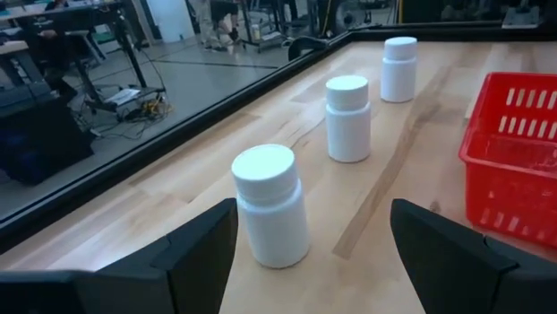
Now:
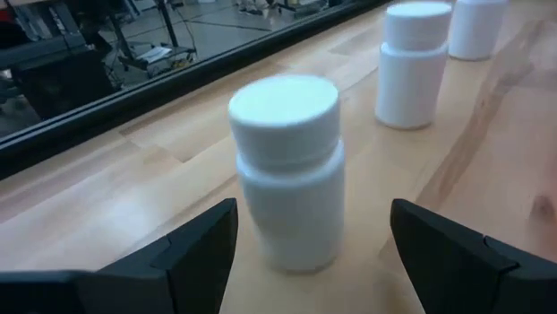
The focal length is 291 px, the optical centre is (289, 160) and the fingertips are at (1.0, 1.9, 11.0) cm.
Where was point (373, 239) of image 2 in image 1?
[329, 242]
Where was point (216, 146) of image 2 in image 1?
[211, 188]
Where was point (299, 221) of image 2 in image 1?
[278, 232]
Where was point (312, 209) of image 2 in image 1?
[285, 224]
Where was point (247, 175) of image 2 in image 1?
[245, 207]
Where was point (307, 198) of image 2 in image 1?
[282, 219]
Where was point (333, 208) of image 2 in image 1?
[299, 223]
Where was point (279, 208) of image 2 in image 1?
[266, 225]
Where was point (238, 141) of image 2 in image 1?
[238, 188]
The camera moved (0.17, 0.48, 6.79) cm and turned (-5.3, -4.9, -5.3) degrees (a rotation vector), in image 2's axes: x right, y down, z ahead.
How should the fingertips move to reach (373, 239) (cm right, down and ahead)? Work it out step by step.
Same point in image 1: (329, 242)
Lens distortion: small
With the camera's turn undone = (329, 242) rotated by (5.3, 4.9, 5.3) degrees = (347, 219)
Parallax in x = 347 - 373 = -26 px
Pixels from centre = 347 - 289 = 58 px
Depth = (focal length * move right - pixels from centre * move ahead) / parallax = (291 * 0.17 - 58 * 6.79) / (-26) = (49.47 - 393.82) / (-26) = -344.35 / (-26) = 13.2 cm
Right of the camera = (x - centre x) * depth / focal length = (373 - 289) * 13.2 / 291 = 3.8 cm
Down from the camera = (y - centre y) * depth / focal length = (239 - 160) * 13.2 / 291 = 3.6 cm
From the fingertips = (right, down, depth) - fingertips = (3.8, 3.6, 13.2) - (1.0, 1.9, 11.0) = (2.8, 1.7, 2.2) cm
Would the fingertips close on that exact spot? no
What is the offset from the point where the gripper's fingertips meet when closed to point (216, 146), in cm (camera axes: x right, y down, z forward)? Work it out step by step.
Same point in image 1: (211, 188)
Lens distortion: small
With the camera's turn undone = (211, 188) rotated by (5.3, 4.9, 5.3) degrees = (236, 155)
Parallax in x = 236 - 216 = 20 px
Pixels from centre = 236 - 289 = -53 px
Depth = (focal length * move right - pixels from centre * move ahead) / parallax = (291 * 0.17 - (-53) * 6.79) / 20 = (49.47 - (-359.87)) / 20 = 409.34 / 20 = 20.5 cm
Right of the camera = (x - centre x) * depth / focal length = (216 - 289) * 20.5 / 291 = -5.1 cm
Down from the camera = (y - centre y) * depth / focal length = (146 - 160) * 20.5 / 291 = -1.0 cm
From the fingertips = (right, down, depth) - fingertips = (-5.1, -1.0, 20.5) - (1.0, 1.9, 11.0) = (-6.1, -2.9, 9.5) cm
Would the fingertips close on that exact spot? no
